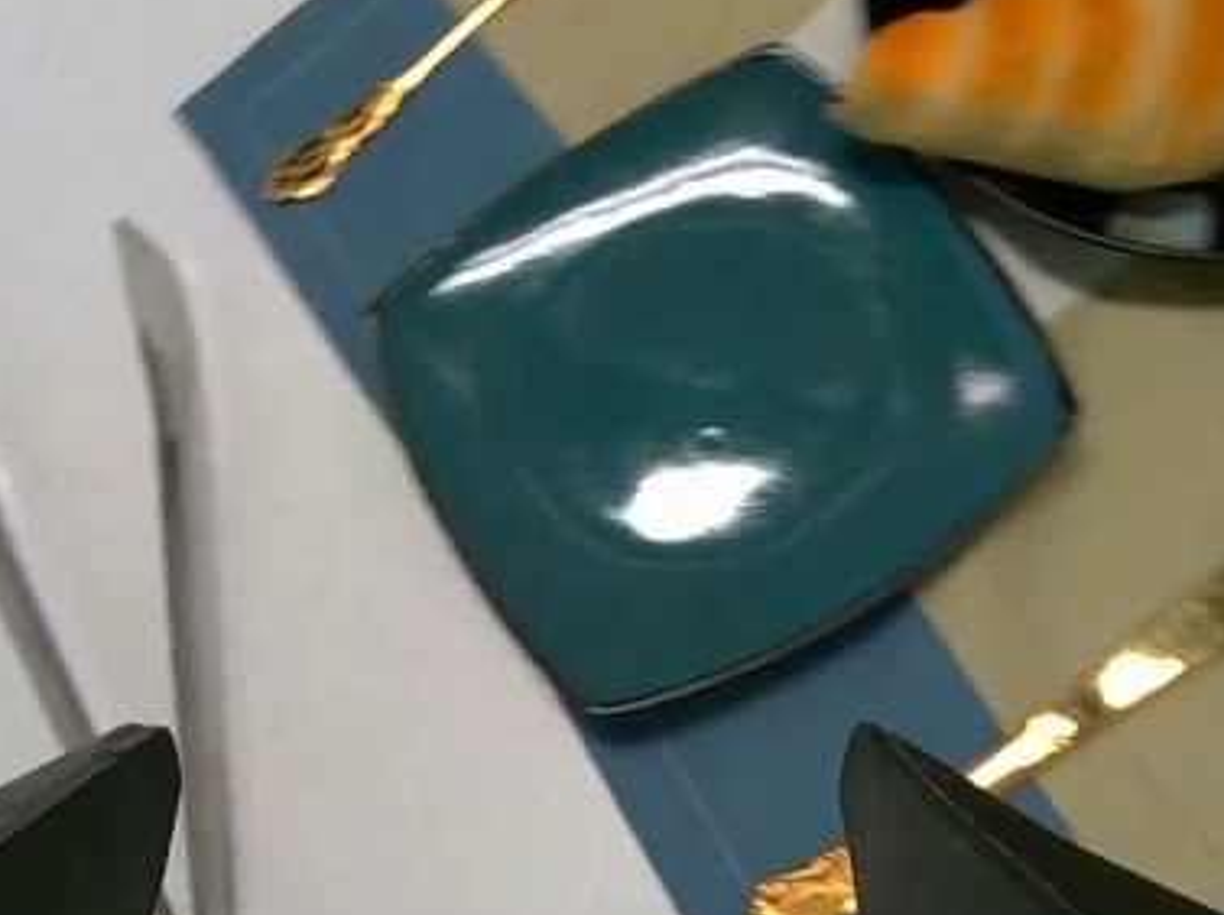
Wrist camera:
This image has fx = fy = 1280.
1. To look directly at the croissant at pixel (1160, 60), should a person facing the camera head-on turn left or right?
Left
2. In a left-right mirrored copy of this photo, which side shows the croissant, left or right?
Left
